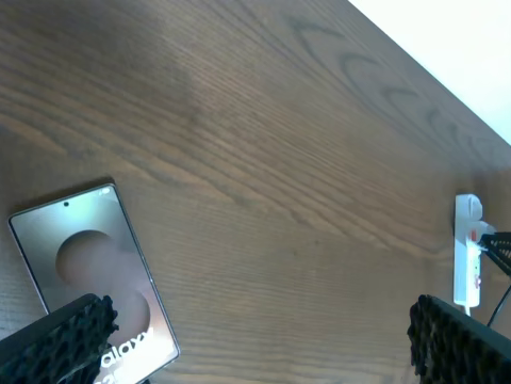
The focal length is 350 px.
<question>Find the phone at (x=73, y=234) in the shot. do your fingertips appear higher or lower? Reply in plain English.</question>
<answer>The fingertips are lower in the shot.</answer>
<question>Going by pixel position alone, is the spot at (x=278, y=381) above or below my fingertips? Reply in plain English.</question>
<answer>In the photo, the spot at (x=278, y=381) is below the fingertips.</answer>
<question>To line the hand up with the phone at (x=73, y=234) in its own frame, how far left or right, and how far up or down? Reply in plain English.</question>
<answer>Shift 146mm to the left and 75mm down.</answer>
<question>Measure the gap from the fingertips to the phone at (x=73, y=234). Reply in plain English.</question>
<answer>I'd put it at 226mm.</answer>
